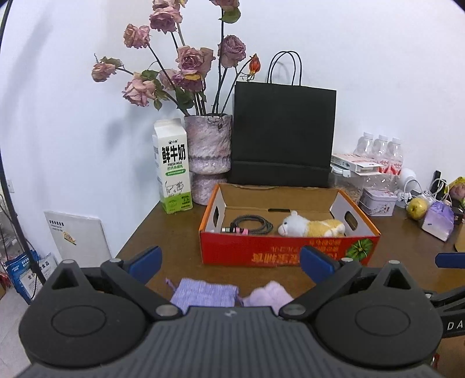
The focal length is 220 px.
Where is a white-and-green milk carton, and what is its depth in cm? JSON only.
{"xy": [173, 171], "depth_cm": 50.3}
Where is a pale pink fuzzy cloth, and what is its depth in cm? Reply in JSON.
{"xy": [269, 297], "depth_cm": 24.9}
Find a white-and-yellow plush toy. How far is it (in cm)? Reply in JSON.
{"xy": [311, 227], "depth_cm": 37.9}
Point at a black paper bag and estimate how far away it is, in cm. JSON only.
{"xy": [283, 137], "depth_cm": 49.9}
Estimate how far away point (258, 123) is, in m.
0.496
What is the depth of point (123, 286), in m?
0.070
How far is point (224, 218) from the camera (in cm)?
51.2
